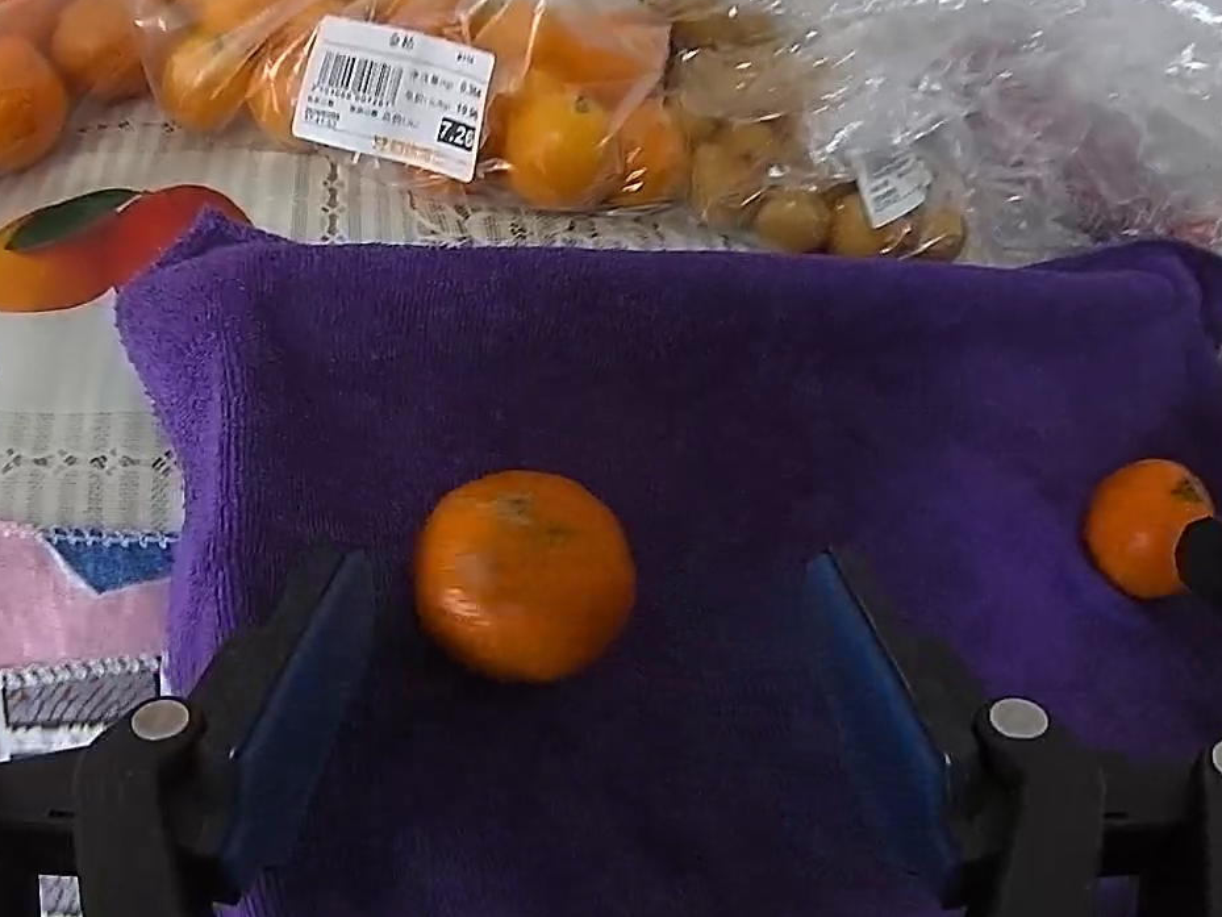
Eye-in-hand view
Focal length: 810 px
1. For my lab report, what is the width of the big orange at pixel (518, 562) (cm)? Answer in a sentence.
From the image, the width of the big orange at pixel (518, 562) is estimated at 4.1 centimetres.
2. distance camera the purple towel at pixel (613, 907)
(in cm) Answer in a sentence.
From where the picture was taken, the purple towel at pixel (613, 907) is about 13.3 centimetres away.
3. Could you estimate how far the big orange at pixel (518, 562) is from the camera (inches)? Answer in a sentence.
The camera sees the big orange at pixel (518, 562) at a depth of 5.5 inches.
